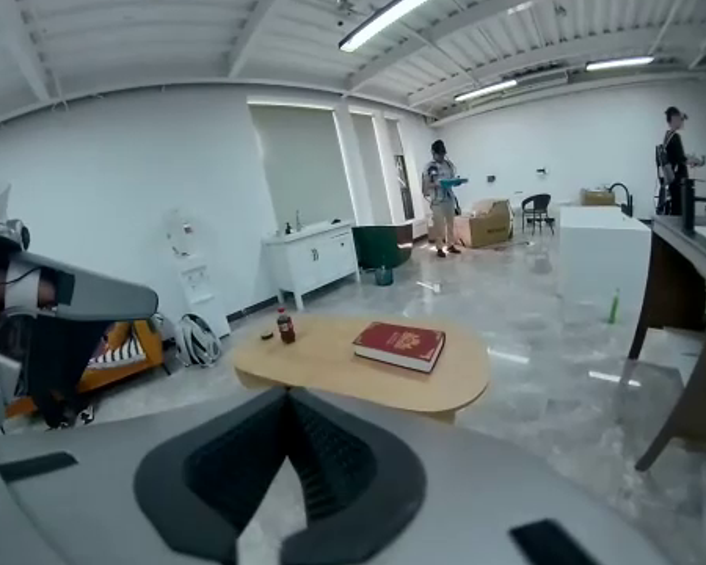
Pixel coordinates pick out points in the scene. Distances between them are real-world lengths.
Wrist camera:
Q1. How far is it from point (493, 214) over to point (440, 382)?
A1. 3.86 metres

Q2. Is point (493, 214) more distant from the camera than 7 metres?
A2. no

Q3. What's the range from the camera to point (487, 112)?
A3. 4.48 metres

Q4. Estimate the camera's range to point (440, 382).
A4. 0.67 metres

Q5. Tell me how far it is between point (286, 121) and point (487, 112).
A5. 4.57 metres

